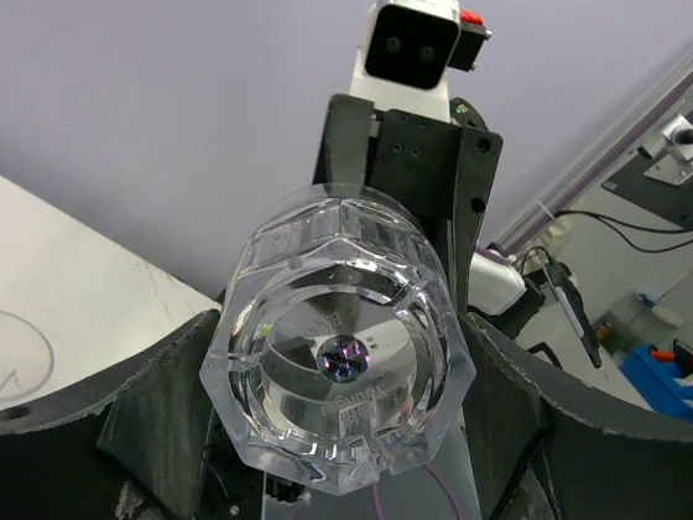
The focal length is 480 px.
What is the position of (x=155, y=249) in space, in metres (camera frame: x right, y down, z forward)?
(-0.288, -0.016, 0.738)

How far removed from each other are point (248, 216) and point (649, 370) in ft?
8.294

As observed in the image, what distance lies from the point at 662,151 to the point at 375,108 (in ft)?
2.144

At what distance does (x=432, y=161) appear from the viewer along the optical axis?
9.39 inches

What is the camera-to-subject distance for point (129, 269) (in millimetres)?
654

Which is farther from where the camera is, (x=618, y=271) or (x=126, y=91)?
(x=618, y=271)

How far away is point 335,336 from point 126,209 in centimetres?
67.5

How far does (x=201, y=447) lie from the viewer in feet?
0.404

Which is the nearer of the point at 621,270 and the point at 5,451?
the point at 5,451

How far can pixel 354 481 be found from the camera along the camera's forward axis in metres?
0.119

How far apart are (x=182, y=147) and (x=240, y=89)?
4.53 inches

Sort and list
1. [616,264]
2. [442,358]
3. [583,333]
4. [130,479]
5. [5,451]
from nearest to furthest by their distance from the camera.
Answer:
[5,451] < [130,479] < [442,358] < [583,333] < [616,264]

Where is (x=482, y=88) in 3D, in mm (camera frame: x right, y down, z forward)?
(187, -236, 659)

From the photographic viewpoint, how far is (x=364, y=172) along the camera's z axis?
0.727 feet

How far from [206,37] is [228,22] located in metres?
0.034

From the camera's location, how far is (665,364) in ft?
8.029

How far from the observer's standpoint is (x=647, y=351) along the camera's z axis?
2.510 meters

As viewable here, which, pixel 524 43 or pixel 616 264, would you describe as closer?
pixel 524 43

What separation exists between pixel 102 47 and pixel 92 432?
2.172 feet

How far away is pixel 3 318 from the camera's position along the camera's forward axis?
1.546 feet

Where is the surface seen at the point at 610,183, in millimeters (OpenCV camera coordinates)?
(477, -137, 849)

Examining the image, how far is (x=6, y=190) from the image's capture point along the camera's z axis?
60.8 centimetres

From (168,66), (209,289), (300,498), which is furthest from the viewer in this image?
(209,289)
